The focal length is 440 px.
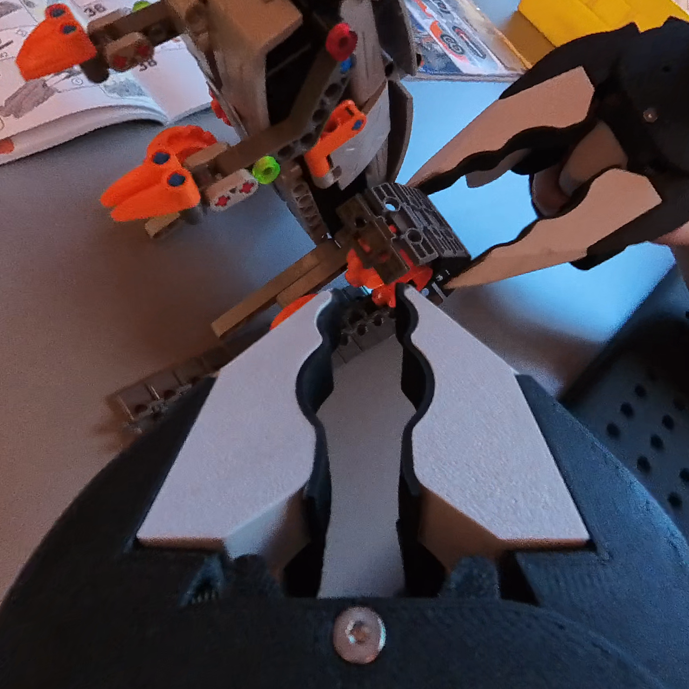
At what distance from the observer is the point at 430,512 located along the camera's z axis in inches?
2.75

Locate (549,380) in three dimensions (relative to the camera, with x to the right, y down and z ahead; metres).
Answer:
(0.131, 0.022, 0.268)

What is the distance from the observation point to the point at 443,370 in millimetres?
95

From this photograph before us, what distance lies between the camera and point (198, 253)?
0.761 ft

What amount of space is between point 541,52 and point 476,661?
639mm

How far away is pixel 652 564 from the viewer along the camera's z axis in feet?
0.193

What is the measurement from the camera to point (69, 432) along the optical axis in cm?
17.8

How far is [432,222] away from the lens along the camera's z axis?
18.5 centimetres

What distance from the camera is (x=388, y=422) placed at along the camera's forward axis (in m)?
0.221

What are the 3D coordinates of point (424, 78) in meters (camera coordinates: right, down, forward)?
(0.075, -0.244, 0.385)

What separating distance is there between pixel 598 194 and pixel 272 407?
180 millimetres

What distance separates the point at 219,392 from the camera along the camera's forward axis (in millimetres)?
93

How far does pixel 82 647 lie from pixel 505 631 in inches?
1.99

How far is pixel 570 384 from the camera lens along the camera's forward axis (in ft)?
0.889

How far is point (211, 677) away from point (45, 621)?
2.5 centimetres

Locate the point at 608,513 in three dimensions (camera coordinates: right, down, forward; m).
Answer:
(0.041, 0.026, 0.065)
